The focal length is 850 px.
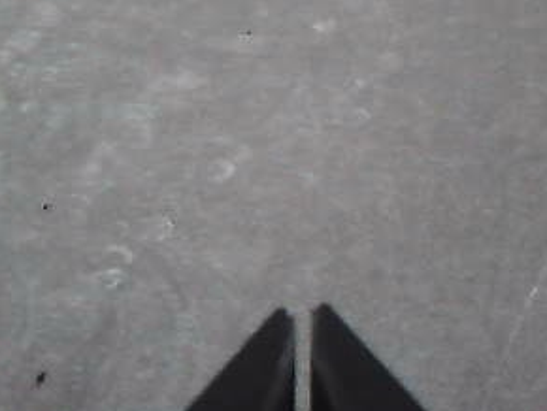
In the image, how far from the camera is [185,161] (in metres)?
0.362

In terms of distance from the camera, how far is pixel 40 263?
315mm

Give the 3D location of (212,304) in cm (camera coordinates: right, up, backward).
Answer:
(-2.1, -3.4, -29.5)

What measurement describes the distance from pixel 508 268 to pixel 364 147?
8.9cm

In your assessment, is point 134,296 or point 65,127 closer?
point 134,296

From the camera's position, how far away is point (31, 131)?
385 millimetres

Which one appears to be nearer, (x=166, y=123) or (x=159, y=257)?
(x=159, y=257)

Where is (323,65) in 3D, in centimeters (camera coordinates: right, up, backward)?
(2.5, 7.1, -42.5)

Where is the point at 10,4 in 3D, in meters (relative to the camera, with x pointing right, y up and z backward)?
(-0.153, 0.117, -0.493)

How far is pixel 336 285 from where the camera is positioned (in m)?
0.300

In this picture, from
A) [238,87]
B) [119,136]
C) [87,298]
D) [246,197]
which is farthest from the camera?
[238,87]

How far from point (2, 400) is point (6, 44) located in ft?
0.800

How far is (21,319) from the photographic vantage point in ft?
0.960

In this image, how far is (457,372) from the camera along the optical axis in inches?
10.59

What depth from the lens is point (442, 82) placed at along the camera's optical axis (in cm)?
40.7

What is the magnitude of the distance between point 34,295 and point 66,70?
0.162 m

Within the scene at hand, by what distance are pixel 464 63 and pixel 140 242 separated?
197 millimetres

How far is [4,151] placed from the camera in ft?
1.220

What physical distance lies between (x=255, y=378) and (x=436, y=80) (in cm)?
32.9

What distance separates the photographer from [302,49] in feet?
1.438

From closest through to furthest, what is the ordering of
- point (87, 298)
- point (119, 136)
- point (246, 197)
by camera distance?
point (87, 298), point (246, 197), point (119, 136)

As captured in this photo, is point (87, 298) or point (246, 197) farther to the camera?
point (246, 197)
